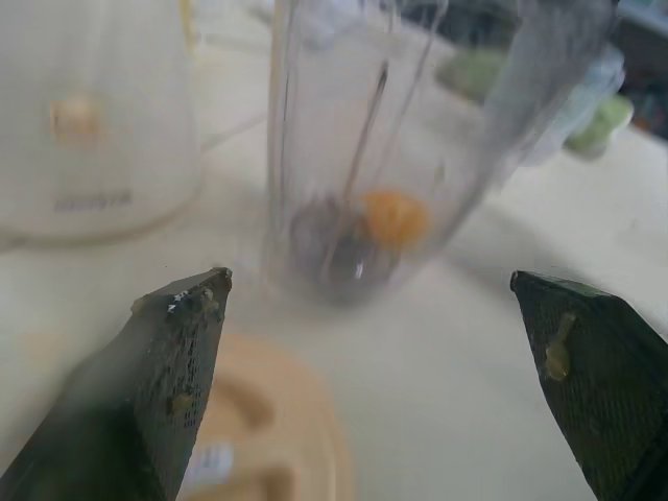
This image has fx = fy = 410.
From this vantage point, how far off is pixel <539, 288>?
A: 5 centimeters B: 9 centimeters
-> B
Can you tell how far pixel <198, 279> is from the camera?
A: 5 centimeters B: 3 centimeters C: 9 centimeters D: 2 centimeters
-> C
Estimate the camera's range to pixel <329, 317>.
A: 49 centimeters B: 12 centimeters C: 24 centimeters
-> C
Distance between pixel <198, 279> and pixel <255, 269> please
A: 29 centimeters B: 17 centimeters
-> B
